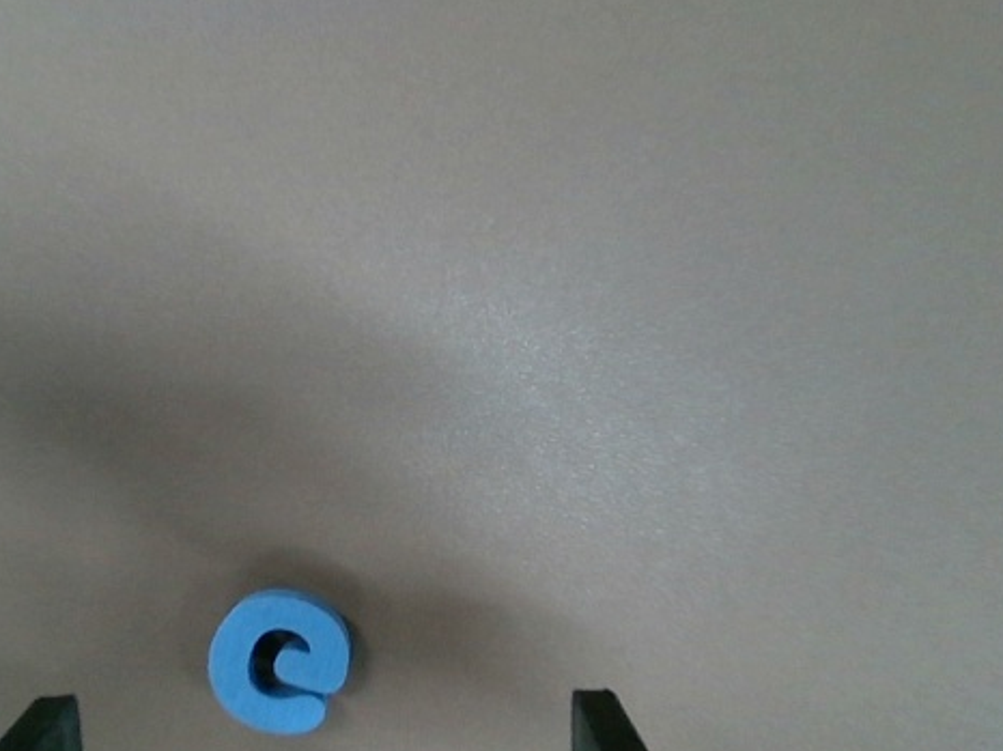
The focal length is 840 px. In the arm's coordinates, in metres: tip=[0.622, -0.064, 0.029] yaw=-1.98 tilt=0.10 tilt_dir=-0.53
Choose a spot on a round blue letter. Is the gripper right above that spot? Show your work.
Round blue letter: pixel (278, 666)
Spot straight below the gripper: (333, 662)
Offset right in the image ≈ -0.013 m
Offset up in the image ≈ 0.000 m
Image right, in the arm's axes = (cos(yaw), sin(yaw)) = (cos(-1.98), sin(-1.98)) = (-0.398, -0.917)
Image up, in the arm's axes = (-sin(yaw), cos(yaw)) = (0.917, -0.398)
Move = offset right × image right + offset up × image up = -0.013 × (-0.398, -0.917) + 0.000 × (0.917, -0.398) = (0.005, 0.012) m
Target = tip + move = (0.622, -0.064) + (0.005, 0.012) = (0.627, -0.052) m
Length of the move = √(0.005² + 0.012²) = 0.013 m
Lined up (within 0.02 m)? 0.013 < 0.02, so yes
